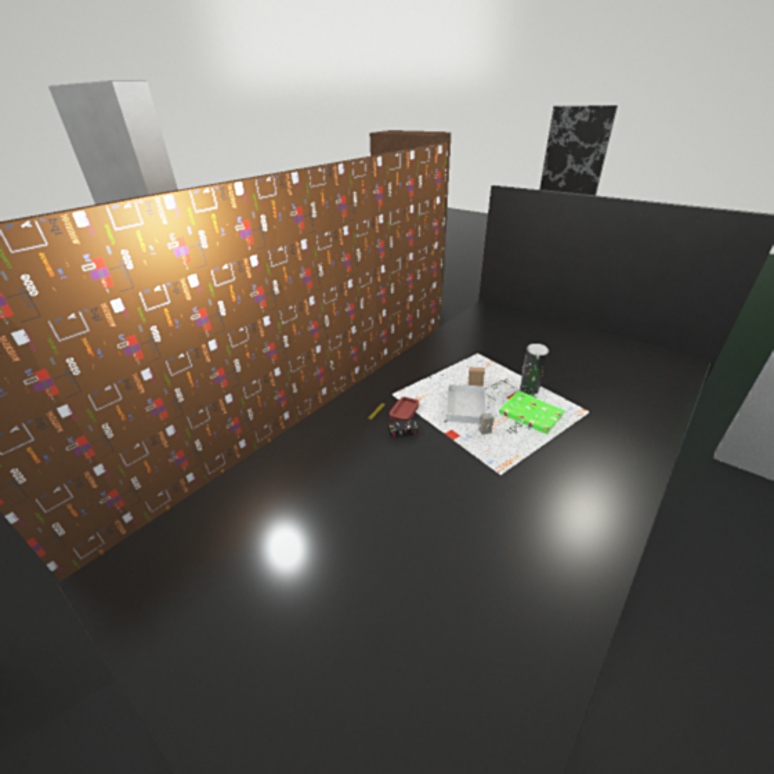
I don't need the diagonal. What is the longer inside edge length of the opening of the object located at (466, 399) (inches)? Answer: 5.1 inches
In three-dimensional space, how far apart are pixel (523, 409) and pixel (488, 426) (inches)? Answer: 4.9 inches
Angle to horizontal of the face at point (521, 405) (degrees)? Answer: 0°
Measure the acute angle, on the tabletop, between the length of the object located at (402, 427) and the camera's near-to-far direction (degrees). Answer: 82°
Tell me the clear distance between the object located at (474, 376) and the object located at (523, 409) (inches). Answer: 3.5 inches
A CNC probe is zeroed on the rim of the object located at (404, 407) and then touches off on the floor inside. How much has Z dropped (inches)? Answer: 0.3 inches
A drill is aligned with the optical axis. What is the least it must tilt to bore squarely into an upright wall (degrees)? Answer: 35°
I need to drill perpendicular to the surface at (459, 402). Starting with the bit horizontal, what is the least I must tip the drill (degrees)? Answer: 90°
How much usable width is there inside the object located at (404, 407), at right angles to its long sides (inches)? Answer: 1.5 inches
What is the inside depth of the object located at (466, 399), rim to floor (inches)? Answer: 0.8 inches
